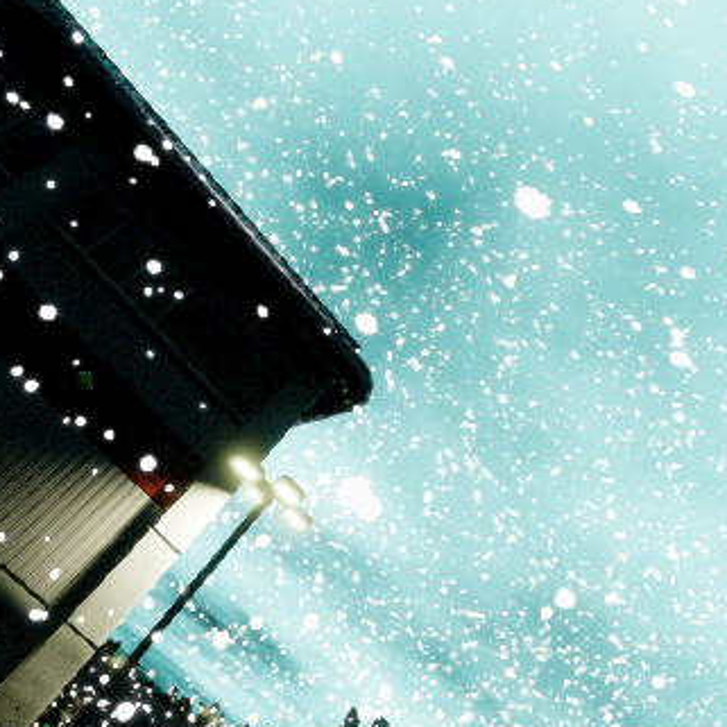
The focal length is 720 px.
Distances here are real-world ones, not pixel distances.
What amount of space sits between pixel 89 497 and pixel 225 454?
325cm

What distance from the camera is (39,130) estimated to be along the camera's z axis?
18.3 metres

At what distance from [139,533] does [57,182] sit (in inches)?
339

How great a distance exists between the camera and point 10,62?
18054 mm

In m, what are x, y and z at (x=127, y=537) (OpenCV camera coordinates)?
(-5.36, 3.93, 17.60)

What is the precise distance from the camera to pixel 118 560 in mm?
17243

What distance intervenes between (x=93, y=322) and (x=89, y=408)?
6.81 ft

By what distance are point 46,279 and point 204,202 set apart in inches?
163

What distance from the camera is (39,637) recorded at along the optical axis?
53.7 feet

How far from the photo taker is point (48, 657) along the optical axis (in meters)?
16.2

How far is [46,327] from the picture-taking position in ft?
57.3

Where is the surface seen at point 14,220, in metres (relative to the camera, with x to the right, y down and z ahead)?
(-7.97, -3.39, 17.29)

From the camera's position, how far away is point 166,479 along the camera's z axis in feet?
60.0

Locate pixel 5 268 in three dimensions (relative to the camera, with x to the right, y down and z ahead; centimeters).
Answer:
(-810, -227, 1722)

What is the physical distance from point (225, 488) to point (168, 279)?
18.3ft

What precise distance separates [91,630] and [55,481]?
3.33 metres

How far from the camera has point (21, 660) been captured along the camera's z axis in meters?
16.1

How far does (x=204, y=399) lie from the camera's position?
19124mm
